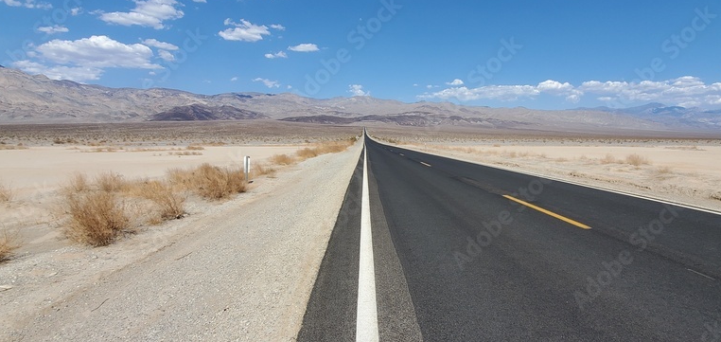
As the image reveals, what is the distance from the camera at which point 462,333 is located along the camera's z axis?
130 inches

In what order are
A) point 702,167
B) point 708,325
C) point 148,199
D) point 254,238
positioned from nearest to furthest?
1. point 708,325
2. point 254,238
3. point 148,199
4. point 702,167

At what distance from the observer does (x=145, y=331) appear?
3.83 metres

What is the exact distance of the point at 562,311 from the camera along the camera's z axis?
3.60m

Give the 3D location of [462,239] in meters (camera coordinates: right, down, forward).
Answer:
(1.67, 1.10, 6.43)

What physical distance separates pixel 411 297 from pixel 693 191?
1290cm

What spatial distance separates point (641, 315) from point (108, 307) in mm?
5173

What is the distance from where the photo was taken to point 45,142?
51575 mm

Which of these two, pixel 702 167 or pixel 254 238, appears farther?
pixel 702 167

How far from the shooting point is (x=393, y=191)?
1246 cm

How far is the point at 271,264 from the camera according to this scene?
5.58 m

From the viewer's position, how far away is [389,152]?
3927cm

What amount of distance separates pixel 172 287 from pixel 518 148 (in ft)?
173

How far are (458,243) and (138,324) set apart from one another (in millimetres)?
4200

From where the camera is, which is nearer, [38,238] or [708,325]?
[708,325]

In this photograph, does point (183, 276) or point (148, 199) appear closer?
point (183, 276)

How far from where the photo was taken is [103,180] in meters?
15.0

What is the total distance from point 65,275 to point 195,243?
1770mm

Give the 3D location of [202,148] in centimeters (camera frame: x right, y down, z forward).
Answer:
(-1674, -252, 4541)

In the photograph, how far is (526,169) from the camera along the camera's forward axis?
67.6ft

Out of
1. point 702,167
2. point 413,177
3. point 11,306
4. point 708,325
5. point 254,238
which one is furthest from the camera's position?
point 702,167

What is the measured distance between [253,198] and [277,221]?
4.45 meters

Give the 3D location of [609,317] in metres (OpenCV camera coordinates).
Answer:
(2.22, 1.30, 3.42)
